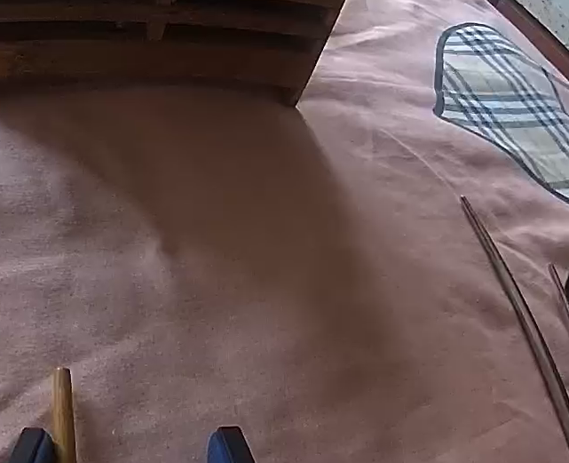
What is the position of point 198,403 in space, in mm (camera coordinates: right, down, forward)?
(-21, 43, 132)

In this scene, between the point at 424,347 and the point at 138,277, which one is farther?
the point at 424,347

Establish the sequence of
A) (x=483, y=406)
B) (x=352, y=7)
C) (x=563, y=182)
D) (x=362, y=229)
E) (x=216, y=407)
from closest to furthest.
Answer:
(x=216, y=407) < (x=483, y=406) < (x=362, y=229) < (x=563, y=182) < (x=352, y=7)

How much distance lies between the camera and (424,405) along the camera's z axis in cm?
16.1

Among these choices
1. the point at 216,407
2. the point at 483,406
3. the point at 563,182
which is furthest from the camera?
the point at 563,182

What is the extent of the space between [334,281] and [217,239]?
1.58 inches

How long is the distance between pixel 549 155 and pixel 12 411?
1.079 feet

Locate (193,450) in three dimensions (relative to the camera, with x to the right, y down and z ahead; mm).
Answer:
(-20, 52, 123)

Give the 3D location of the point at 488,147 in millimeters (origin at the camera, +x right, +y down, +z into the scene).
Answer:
(116, -48, 289)

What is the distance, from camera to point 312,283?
17.3 cm

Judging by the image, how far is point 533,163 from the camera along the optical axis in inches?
11.93

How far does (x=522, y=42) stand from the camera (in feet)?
1.486

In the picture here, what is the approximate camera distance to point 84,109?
186 millimetres

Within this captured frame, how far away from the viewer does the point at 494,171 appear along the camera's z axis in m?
0.275

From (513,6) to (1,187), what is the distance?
21.70 inches

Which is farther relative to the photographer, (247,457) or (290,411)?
(290,411)

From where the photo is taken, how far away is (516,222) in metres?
0.252

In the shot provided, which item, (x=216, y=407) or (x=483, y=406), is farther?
(x=483, y=406)

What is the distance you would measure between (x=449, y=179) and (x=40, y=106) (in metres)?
0.180

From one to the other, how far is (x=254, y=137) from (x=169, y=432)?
12.2cm

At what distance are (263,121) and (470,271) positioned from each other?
0.332 feet

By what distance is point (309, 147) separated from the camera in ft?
0.724

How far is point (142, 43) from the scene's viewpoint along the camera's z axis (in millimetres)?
188
